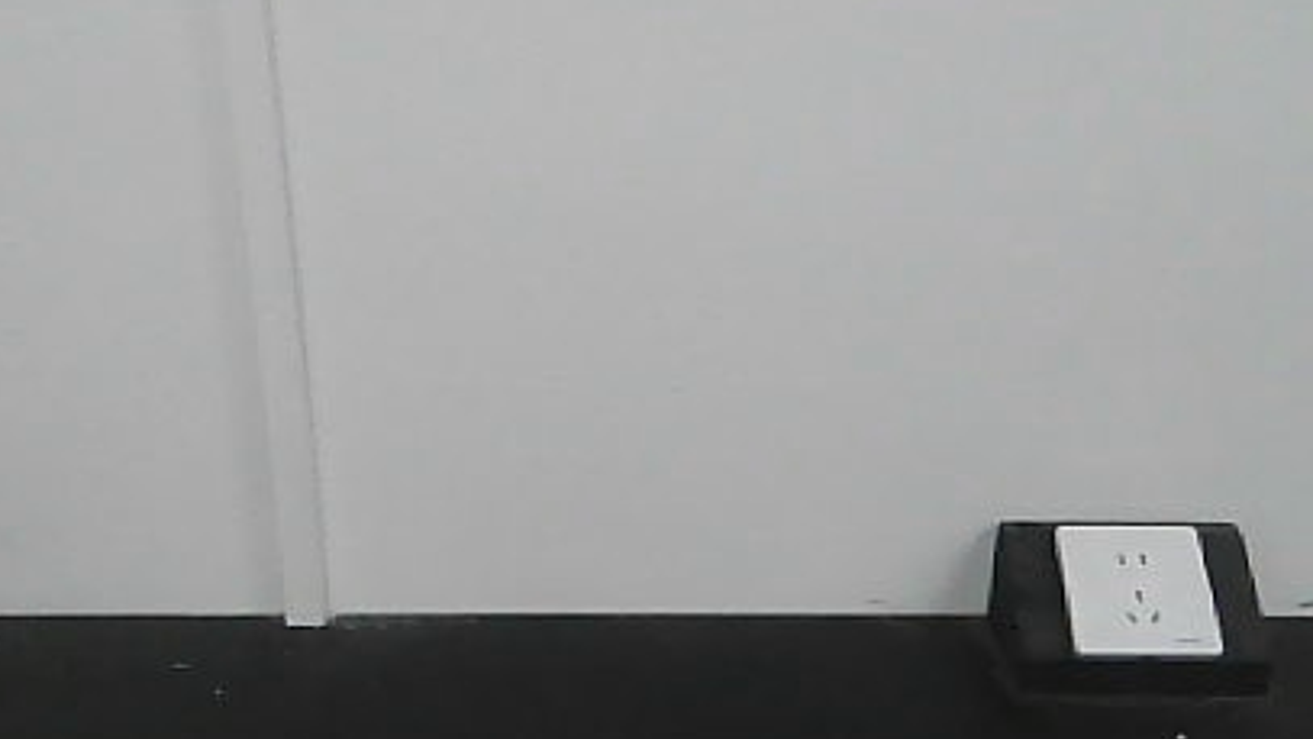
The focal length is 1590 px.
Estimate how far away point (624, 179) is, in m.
0.902
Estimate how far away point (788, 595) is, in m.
1.011
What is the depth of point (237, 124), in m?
0.881
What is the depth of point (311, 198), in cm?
90.2
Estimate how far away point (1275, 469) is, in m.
0.987
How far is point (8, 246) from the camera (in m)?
0.926
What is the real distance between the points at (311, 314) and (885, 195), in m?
0.340
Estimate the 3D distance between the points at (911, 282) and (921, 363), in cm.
5.1
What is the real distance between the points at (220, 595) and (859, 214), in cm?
46.7
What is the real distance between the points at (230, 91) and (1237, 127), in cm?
56.4
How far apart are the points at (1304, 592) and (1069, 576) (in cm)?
18.8
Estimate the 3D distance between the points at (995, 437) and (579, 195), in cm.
29.1
